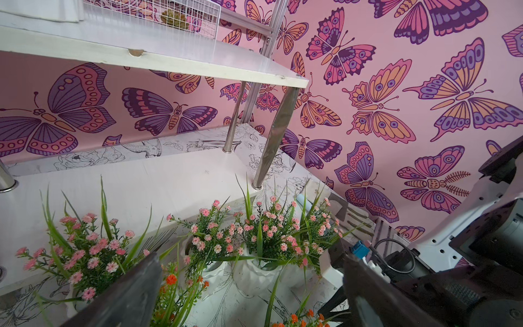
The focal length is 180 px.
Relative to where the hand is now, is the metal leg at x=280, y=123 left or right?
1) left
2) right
2
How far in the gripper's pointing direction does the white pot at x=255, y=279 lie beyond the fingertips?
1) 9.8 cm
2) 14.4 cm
2
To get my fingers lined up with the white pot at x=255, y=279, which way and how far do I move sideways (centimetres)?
0.4 cm right
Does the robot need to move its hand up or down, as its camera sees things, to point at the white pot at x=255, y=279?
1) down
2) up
1
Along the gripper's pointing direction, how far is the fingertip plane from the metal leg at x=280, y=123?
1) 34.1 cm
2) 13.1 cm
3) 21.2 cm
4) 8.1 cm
1
